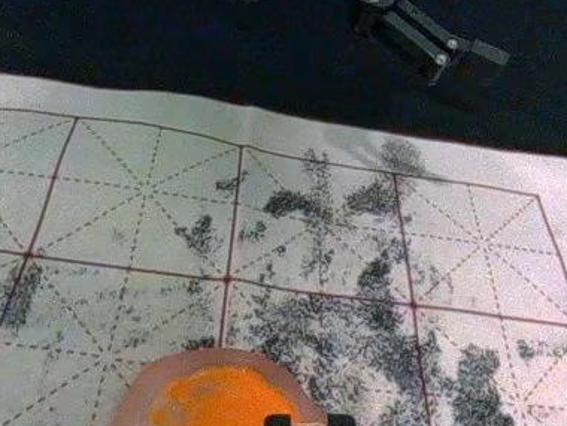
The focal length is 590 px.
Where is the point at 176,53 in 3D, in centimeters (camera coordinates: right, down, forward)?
(-7.4, -11.1, 41.5)

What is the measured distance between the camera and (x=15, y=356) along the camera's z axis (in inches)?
9.86

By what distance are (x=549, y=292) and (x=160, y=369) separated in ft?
0.729

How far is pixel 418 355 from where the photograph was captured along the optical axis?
28.9 centimetres

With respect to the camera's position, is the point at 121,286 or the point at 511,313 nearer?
the point at 121,286

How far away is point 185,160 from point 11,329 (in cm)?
13.6

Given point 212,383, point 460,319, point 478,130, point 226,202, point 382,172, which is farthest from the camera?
point 478,130

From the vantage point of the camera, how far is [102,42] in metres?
0.408

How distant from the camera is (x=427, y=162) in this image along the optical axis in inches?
15.29

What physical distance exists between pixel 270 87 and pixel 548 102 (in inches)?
8.79

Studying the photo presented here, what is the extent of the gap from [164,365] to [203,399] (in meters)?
0.023

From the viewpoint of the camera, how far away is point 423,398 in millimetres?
273

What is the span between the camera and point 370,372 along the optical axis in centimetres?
27.8

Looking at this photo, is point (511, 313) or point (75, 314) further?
point (511, 313)

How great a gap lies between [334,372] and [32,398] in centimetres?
13.4

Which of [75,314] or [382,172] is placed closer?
[75,314]

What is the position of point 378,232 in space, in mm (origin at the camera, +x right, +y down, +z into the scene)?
(55, 11, 339)

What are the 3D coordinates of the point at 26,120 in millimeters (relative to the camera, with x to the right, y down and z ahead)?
(-151, -54, 346)

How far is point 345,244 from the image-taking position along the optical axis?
0.328 m

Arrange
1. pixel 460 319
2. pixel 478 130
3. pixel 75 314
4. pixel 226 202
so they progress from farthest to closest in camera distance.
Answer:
pixel 478 130 > pixel 226 202 > pixel 460 319 > pixel 75 314

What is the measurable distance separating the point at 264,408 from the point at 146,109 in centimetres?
20.9

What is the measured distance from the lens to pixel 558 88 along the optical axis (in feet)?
1.572

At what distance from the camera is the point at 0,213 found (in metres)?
0.299
